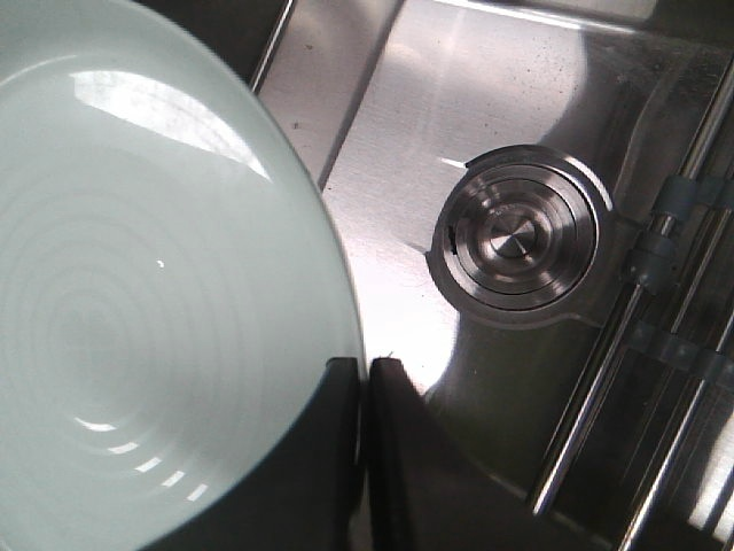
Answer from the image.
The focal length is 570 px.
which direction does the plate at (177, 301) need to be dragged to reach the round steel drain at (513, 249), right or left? right
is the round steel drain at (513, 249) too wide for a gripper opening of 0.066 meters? yes
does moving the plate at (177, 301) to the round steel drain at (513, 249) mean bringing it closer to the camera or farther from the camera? farther
